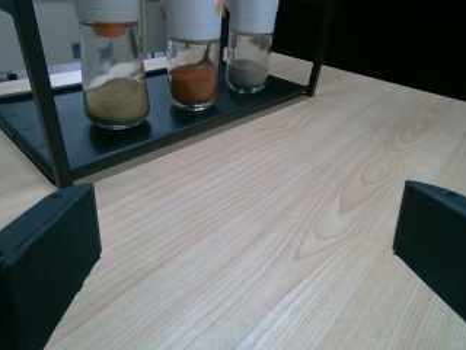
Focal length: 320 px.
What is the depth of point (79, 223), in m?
0.081
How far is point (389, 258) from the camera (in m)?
0.236
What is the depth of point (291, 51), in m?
0.987
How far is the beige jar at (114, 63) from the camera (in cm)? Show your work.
Actual span ≈ 6.0 cm
Endpoints: (82, 66), (143, 61)
Span in pixels = √((143 - 82)² + (66 - 61)²) = 61 px
Depth = focal length × actual span / span in pixels = 320 × 6.0 / 61 = 31.5 cm
